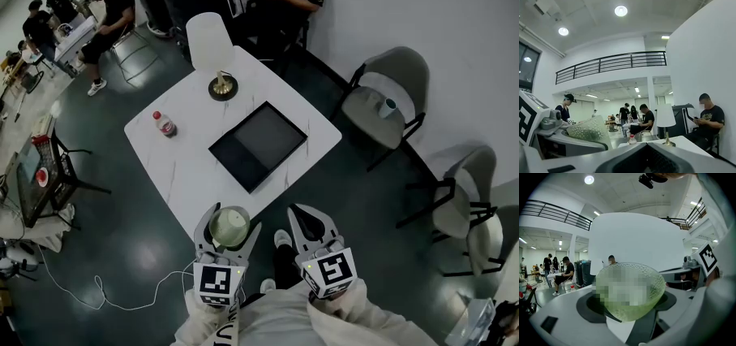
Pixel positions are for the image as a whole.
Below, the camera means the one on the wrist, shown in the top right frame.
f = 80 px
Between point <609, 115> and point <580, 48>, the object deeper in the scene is point <609, 115>.
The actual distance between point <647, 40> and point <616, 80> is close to 359 cm.
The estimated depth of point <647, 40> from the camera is 515 cm.
